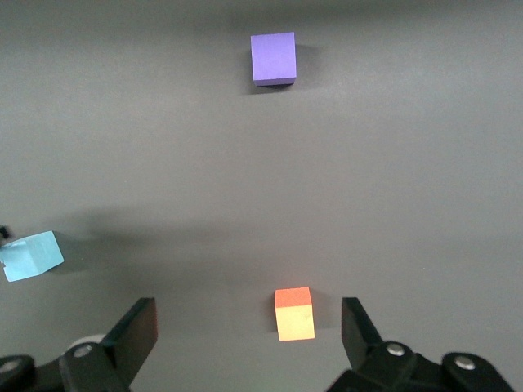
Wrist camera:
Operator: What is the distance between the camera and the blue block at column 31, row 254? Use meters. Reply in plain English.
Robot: From where the picture was taken, the blue block at column 31, row 254 is about 0.523 meters away.
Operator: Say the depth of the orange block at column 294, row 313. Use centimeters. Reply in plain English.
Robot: Measured from the camera, the orange block at column 294, row 313 is 52.0 centimeters away.
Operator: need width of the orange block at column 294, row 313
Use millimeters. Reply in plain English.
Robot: The orange block at column 294, row 313 has a width of 62 millimeters.
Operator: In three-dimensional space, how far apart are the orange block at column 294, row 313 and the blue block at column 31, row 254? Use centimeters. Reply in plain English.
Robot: The 3D distance between the orange block at column 294, row 313 and the blue block at column 31, row 254 comes to 44.9 centimeters.
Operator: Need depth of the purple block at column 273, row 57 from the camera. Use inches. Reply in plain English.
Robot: The camera is separated from the purple block at column 273, row 57 by 17.2 inches.
